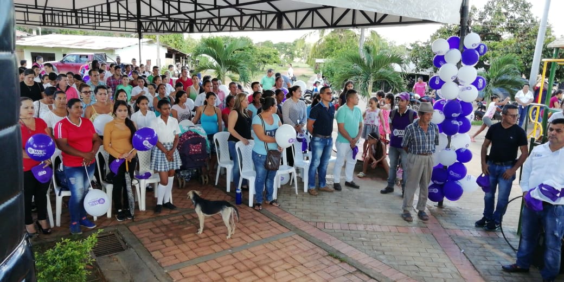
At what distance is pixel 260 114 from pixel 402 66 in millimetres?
8000

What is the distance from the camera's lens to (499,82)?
13203 mm

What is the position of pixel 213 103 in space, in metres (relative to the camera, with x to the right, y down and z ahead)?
(-1.11, -0.60, 6.20)

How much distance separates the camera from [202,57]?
13062 millimetres

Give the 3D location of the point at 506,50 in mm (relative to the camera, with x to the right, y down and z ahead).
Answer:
(11530, -4632, 19594)

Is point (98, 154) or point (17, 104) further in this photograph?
point (98, 154)

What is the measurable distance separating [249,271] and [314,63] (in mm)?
30809

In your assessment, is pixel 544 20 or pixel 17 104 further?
pixel 544 20

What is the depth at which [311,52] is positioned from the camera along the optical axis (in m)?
28.6

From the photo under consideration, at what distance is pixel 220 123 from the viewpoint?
6223 mm

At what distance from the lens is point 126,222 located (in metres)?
4.70

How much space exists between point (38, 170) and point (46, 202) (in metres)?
0.61

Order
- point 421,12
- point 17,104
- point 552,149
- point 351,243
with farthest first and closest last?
point 421,12 → point 351,243 → point 552,149 → point 17,104

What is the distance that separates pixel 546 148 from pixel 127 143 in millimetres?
4444

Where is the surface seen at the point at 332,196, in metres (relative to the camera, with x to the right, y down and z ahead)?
(0.79, 0.88, 6.02)

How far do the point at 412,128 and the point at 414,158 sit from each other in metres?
0.39

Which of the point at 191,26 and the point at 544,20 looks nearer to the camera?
the point at 544,20

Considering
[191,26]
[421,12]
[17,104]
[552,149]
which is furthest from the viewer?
[191,26]

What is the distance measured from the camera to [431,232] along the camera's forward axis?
4.87 m

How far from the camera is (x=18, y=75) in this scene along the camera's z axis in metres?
1.03

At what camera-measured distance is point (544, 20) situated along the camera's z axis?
11758mm

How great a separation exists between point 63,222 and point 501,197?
5.36 metres

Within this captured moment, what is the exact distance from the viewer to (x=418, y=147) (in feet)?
16.1
